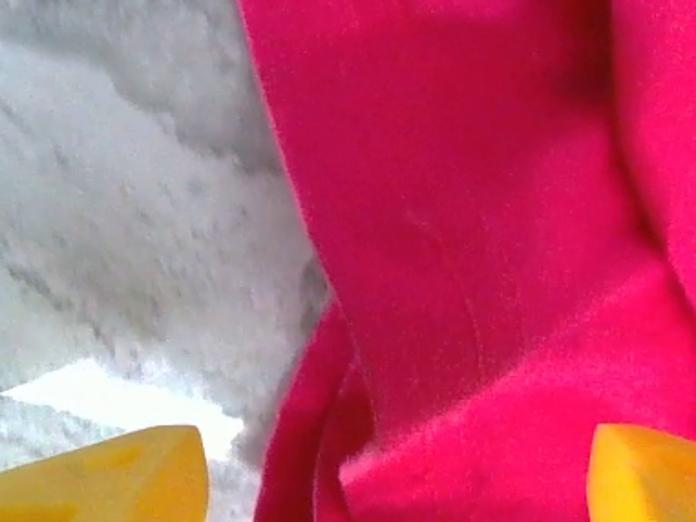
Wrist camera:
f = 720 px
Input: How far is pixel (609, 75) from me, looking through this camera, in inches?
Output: 4.1 inches, roughly.
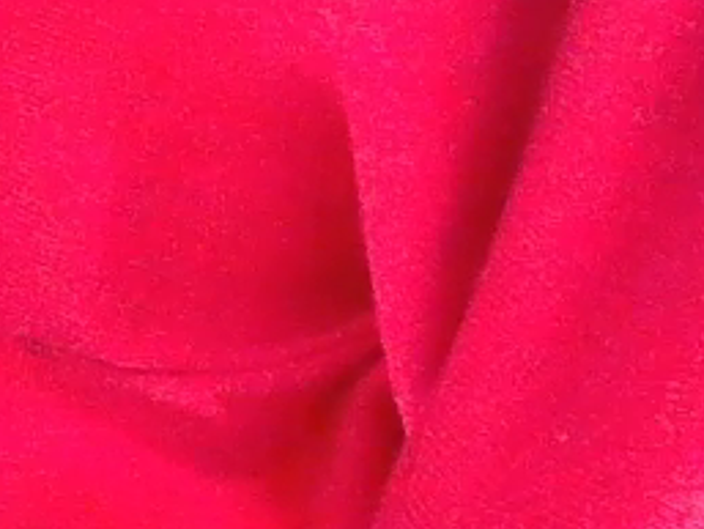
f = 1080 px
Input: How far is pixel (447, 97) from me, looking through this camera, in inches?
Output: 5.1 inches, roughly.
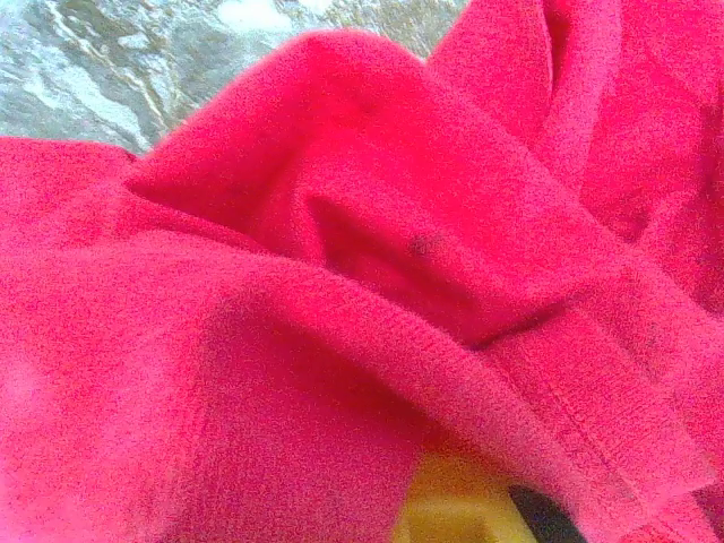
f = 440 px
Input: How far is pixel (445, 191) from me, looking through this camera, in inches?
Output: 4.8 inches, roughly.
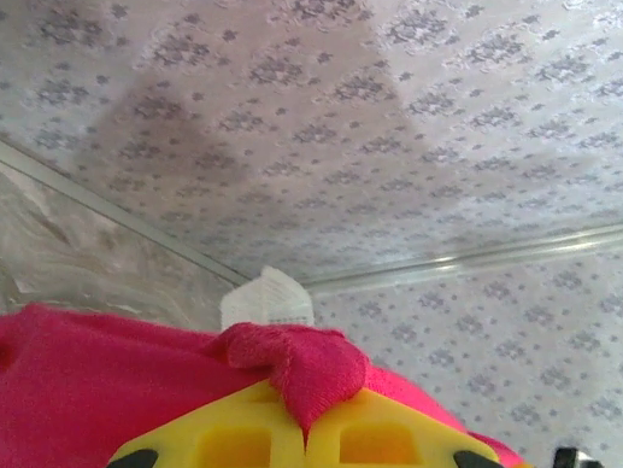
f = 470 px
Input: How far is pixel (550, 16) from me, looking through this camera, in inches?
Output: 15.7 inches, roughly.
